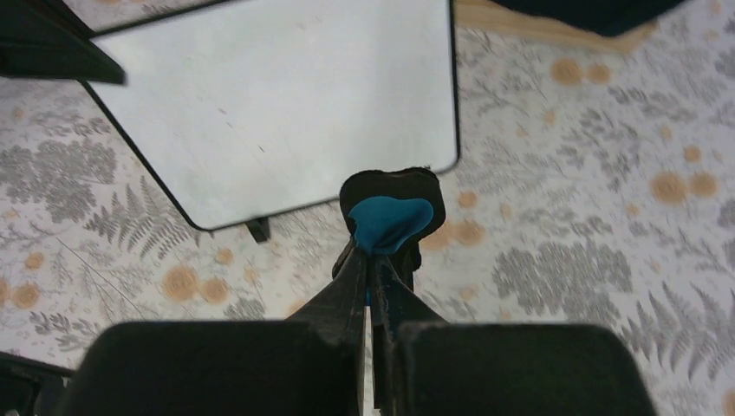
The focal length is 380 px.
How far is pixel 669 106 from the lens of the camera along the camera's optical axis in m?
0.450

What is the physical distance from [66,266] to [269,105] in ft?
1.041

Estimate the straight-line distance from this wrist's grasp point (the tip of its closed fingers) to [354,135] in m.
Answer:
0.228

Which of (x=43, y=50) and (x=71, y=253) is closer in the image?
(x=43, y=50)

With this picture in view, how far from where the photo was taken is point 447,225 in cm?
42.6

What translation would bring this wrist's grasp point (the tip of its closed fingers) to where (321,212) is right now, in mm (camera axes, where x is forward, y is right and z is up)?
(282, -56, 17)

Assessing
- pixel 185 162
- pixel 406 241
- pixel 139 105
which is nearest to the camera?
pixel 406 241

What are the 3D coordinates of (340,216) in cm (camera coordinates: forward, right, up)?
(43.0, -3.5, -0.4)

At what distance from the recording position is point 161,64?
0.292 m

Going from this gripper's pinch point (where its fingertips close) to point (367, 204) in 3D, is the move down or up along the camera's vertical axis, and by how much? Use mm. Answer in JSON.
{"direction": "up", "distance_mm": 20}

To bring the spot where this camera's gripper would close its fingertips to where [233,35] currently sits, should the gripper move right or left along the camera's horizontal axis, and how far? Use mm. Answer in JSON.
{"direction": "left", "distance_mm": 104}

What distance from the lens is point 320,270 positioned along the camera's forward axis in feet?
1.372

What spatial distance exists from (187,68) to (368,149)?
0.170m

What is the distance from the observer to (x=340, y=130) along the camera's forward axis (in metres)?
0.351

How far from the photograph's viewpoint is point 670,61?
463mm

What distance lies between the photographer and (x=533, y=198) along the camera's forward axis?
0.431 m

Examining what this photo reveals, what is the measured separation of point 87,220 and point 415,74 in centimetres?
40.6

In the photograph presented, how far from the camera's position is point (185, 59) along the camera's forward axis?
0.292m

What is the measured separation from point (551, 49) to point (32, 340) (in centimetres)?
69.2

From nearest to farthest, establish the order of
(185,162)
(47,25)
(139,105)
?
(47,25) < (139,105) < (185,162)

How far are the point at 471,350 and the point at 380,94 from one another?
12.70 inches

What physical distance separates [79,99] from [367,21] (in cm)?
40.4

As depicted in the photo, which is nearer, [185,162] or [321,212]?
[185,162]

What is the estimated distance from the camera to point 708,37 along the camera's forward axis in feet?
1.538

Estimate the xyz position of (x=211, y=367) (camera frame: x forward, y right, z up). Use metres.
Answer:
(0.032, -0.014, -0.013)

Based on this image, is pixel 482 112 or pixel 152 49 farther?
pixel 482 112

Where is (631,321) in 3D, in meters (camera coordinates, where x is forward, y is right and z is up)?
(0.401, 0.281, -0.117)
